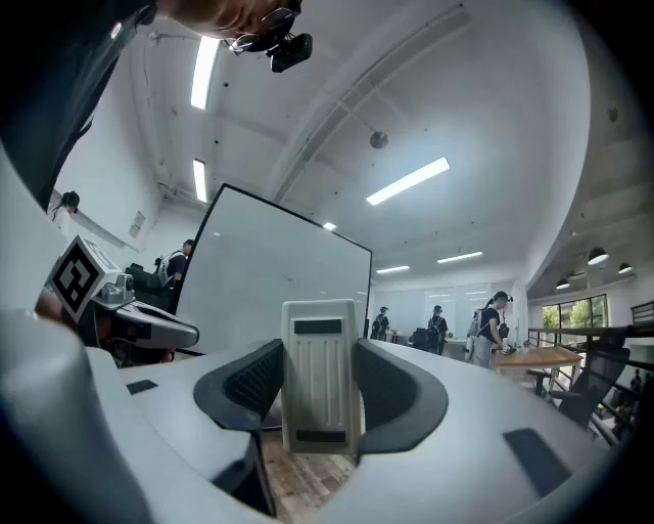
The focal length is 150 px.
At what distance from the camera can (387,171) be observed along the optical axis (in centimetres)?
237.0

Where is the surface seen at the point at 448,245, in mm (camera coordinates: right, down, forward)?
(3704, -442, 3977)

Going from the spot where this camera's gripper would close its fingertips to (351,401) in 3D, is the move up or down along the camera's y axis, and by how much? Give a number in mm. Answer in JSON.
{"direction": "down", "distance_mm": 47}

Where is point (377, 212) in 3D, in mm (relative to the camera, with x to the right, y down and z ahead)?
(1206, -1115, 3453)

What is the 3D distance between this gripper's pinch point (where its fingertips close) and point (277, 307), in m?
0.777

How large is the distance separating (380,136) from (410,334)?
526.5cm

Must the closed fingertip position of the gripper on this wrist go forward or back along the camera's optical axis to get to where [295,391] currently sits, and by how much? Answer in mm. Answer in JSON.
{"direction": "back", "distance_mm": 19}

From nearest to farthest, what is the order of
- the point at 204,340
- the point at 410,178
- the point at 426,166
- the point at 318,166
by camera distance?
1. the point at 204,340
2. the point at 426,166
3. the point at 410,178
4. the point at 318,166

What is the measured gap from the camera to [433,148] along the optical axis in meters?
1.773

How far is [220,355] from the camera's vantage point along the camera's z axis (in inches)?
2.50

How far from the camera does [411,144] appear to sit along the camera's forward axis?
71.98 inches

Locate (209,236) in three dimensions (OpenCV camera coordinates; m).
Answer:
(-0.595, -0.116, 0.675)

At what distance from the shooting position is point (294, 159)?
217.1 centimetres

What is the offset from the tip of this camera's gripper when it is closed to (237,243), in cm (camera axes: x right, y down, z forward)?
(-46.4, -14.1, 64.4)

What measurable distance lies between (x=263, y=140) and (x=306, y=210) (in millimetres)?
1936

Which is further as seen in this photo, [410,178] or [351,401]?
[410,178]

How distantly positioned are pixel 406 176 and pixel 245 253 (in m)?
1.900

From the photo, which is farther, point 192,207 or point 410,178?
point 192,207

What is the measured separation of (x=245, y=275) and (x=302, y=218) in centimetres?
51.0

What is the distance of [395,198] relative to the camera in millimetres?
2940

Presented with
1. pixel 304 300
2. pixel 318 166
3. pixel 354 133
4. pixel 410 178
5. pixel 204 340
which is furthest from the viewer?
pixel 318 166

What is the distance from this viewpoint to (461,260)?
12.151ft

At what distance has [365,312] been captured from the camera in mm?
1154

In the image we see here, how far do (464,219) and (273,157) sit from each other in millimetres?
4377

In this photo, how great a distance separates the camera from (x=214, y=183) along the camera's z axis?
9.312 feet

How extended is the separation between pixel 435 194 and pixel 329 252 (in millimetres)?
2949

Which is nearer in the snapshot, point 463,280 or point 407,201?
point 407,201
